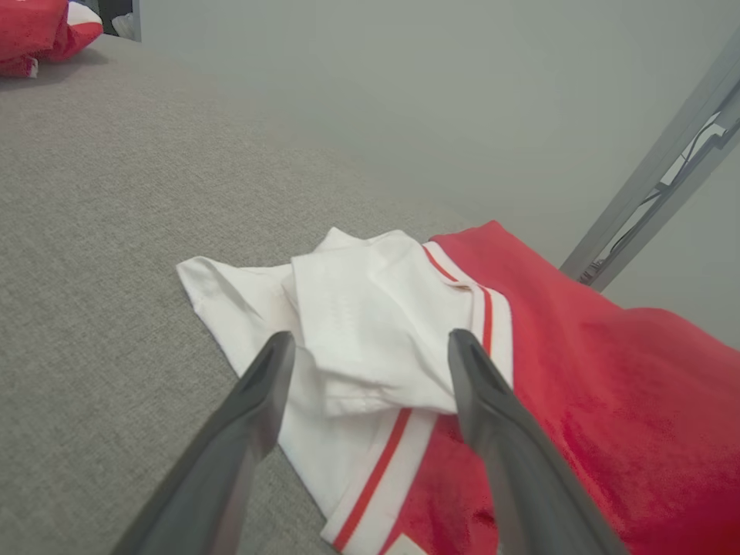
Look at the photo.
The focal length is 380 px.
How much extra depth does pixel (540, 206) have over pixel (351, 361)?
Answer: 424 mm
How much extra depth does pixel (184, 103) have over pixel (435, 498)?
Answer: 215 mm
quick q: the white sleeve at pixel (365, 307) under 70 mm from the cam? True or false?
Answer: false
